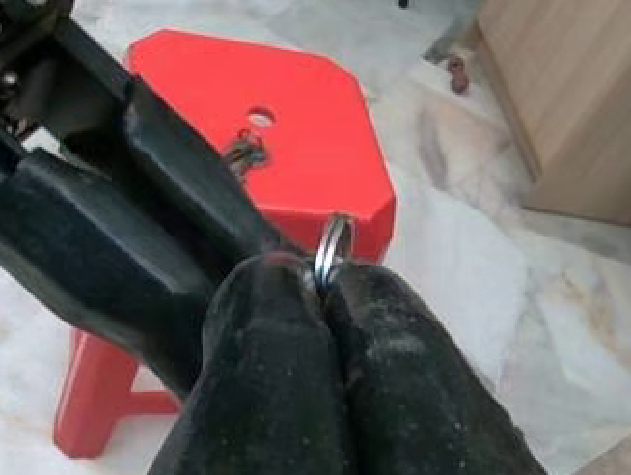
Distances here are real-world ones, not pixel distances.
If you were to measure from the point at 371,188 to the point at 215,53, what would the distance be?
23.6 cm

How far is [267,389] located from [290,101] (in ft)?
2.58

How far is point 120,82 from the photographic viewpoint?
134 mm

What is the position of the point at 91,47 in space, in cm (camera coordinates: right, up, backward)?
(-3.9, 3.3, -13.5)

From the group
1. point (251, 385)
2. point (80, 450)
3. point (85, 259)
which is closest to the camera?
point (251, 385)

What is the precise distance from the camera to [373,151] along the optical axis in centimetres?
81.7

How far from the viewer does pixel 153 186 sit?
134mm

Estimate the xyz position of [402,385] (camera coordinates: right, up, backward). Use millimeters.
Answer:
(7, -12, -65)

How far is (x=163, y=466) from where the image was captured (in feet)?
0.20

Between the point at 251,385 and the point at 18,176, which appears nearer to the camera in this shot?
the point at 251,385

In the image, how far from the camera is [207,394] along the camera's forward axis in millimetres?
64

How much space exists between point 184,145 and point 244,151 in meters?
0.61

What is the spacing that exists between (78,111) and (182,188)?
0.080ft

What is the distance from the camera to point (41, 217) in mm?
115

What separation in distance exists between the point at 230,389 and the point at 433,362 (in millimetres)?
18

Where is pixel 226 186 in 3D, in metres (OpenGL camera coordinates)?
(-0.016, 0.009, -0.138)

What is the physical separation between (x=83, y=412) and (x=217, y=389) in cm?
87.4

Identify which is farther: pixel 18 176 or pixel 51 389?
pixel 51 389

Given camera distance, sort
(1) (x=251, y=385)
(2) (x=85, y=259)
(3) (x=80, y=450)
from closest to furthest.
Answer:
(1) (x=251, y=385)
(2) (x=85, y=259)
(3) (x=80, y=450)

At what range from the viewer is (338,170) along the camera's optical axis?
0.78 meters

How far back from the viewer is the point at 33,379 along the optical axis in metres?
0.98

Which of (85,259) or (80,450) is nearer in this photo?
(85,259)

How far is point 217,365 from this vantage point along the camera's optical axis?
2.62 inches
